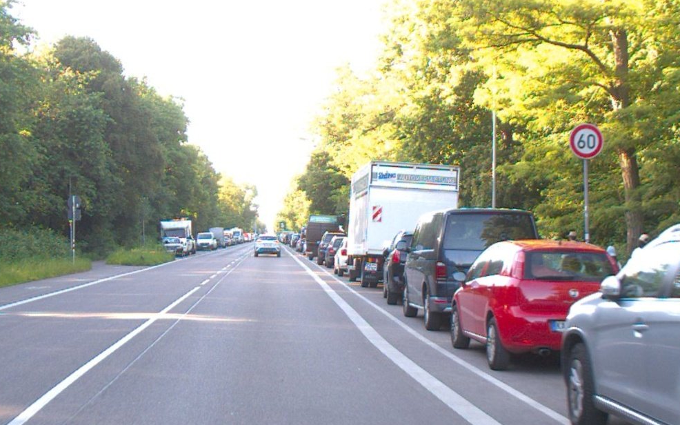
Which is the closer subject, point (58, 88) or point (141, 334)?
point (141, 334)

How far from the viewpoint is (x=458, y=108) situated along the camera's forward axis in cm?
4757

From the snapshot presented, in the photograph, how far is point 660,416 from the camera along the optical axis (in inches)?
301

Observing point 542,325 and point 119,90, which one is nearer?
point 542,325

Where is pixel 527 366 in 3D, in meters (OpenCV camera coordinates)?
(2.29, 1.79, 13.79)

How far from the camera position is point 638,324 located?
26.2 feet

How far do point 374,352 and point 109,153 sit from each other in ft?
200

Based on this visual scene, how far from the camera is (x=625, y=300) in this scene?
817 centimetres

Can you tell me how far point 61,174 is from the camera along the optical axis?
73210 mm

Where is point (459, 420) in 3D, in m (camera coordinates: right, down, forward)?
(1.02, 1.70, 9.63)

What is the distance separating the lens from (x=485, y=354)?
15.1m

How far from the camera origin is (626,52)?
34871 millimetres

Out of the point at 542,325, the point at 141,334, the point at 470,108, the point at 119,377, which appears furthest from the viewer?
the point at 470,108

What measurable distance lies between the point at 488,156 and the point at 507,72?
14.2 feet

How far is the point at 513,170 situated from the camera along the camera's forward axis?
41.5m

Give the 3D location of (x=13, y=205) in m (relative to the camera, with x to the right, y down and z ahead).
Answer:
(-18.04, -0.36, 60.36)

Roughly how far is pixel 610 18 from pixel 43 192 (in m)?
44.7

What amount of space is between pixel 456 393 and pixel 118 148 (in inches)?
2704

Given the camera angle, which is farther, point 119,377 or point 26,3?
point 26,3

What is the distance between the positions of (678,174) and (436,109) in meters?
17.3

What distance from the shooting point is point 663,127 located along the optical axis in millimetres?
30480

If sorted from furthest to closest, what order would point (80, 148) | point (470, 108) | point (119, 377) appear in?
point (80, 148) > point (470, 108) > point (119, 377)

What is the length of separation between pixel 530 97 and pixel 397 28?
44.0ft
